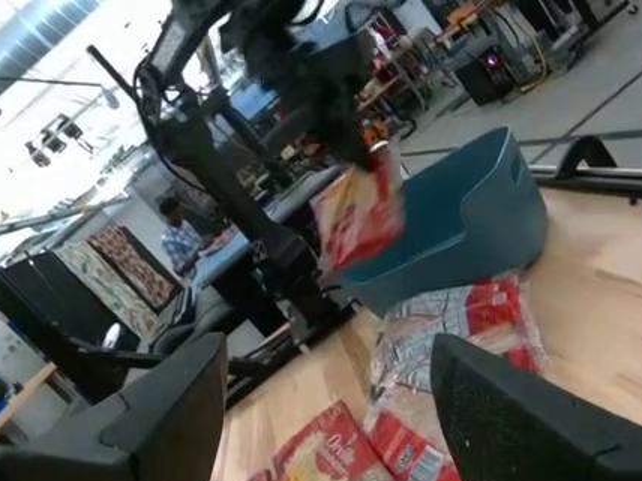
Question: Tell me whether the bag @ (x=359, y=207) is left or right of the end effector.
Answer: Right

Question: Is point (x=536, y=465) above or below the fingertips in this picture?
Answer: Below

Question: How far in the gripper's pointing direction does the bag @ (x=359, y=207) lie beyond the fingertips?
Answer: ~17.2 in

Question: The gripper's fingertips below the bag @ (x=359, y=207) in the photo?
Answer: Yes

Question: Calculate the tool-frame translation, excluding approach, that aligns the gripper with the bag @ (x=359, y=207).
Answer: Right by 2.7 in; down by 2.5 in

